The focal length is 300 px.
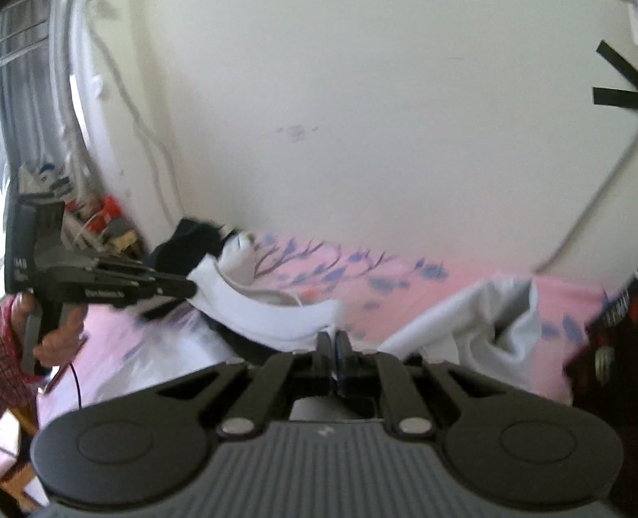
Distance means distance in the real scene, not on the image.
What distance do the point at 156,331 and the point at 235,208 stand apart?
351 millimetres

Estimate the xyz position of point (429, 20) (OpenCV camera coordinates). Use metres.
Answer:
(0.123, -0.276, 0.248)

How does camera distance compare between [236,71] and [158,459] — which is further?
[236,71]

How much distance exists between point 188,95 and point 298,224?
1.353 ft

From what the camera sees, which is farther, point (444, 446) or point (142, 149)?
point (142, 149)

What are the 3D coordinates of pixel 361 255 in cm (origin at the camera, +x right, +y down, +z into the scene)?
(7.3, -0.6, 50.9)

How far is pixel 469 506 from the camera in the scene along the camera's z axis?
3.1cm

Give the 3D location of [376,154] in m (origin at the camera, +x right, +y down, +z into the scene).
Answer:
(0.080, -0.146, 0.398)

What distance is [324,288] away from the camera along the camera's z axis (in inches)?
18.13

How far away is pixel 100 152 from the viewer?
76.5 centimetres

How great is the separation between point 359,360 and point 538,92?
1.071 feet

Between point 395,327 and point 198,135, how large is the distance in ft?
1.977

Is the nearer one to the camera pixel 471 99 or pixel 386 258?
pixel 471 99

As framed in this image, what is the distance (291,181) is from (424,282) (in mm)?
291

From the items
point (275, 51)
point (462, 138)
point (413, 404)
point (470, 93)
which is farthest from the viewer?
point (275, 51)

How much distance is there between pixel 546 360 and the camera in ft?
0.768

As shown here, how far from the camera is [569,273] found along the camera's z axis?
0.286m

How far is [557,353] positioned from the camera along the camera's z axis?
0.234 m

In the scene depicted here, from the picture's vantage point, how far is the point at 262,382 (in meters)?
0.075

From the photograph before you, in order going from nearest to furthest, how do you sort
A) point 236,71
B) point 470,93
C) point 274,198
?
point 470,93 → point 236,71 → point 274,198

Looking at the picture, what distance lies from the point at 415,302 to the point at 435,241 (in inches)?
3.85

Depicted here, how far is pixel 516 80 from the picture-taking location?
22.8cm

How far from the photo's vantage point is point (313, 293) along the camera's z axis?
0.455 meters
